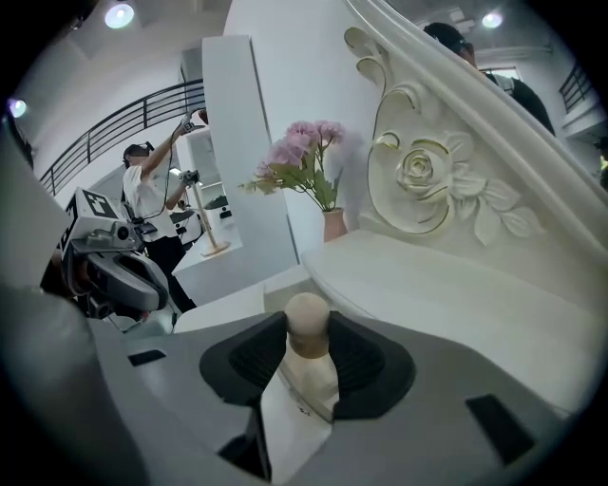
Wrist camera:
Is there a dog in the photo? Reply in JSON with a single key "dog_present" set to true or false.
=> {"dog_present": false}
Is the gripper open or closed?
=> The gripper is partly open, with its jaws on either side of a pale object.
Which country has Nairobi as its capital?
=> Nairobi is the capital of Kenya.
What distance separates the spot at pixel (x=366, y=298) from the camera?
=> ~11.3 cm.
which of the spot at pixel (x=388, y=205) and the spot at pixel (x=399, y=179) does the camera see from farther away
=> The spot at pixel (x=388, y=205).
Pick the nearer of the round-topped cream bottle at (x=307, y=327) and the spot at pixel (x=305, y=277).
=> The round-topped cream bottle at (x=307, y=327).
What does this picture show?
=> A wide-angle view from a gripper shows a pale, round-topped object between its dark jaws, with a white carved panel, a vase of purple flowers and people in a bright room beyond.
Depth reading at the spot at pixel (x=181, y=156)?
=> ~168.8 cm.
